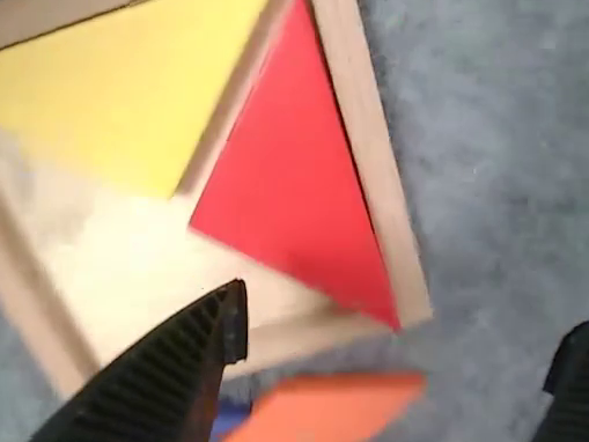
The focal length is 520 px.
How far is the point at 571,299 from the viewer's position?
0.574 ft

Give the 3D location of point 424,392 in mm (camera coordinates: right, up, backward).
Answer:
(46, -62, -189)

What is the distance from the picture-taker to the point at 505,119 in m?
0.152

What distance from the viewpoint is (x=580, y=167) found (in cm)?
15.7

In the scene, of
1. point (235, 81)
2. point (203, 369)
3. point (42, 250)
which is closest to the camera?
point (203, 369)

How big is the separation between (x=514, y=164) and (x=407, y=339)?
6.7 cm

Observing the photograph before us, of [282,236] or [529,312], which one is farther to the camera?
[529,312]

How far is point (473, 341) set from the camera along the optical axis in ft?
0.592

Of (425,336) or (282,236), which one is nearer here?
(282,236)

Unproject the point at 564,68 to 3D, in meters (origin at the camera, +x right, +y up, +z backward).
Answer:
(0.075, 0.042, -0.146)

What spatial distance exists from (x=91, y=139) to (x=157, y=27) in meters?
0.035

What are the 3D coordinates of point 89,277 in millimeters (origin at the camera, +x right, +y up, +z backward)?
(-65, -18, -166)

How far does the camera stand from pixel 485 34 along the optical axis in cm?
14.3

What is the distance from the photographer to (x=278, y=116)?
0.142 metres

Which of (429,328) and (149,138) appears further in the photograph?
(429,328)

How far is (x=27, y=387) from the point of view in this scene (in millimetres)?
182

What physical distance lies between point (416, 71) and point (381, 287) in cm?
6.5

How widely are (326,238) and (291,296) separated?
0.084 feet

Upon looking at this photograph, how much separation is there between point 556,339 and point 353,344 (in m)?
0.070

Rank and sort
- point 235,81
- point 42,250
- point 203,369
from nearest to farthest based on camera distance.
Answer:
point 203,369, point 235,81, point 42,250

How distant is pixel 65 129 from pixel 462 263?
12.4 cm

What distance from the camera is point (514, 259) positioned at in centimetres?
16.8

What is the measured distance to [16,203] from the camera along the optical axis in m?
0.155
